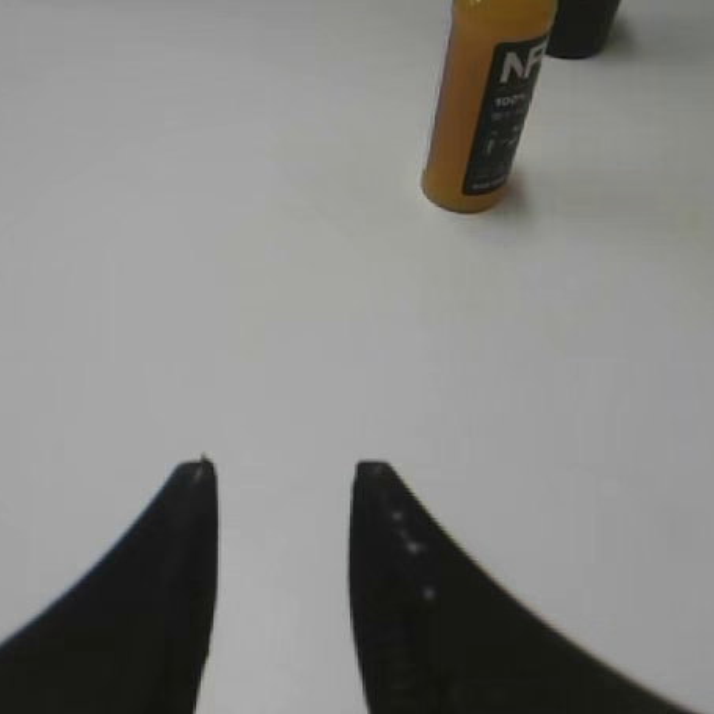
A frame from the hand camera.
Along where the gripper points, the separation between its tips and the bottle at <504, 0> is 25.9 centimeters.
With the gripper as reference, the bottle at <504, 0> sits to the right.
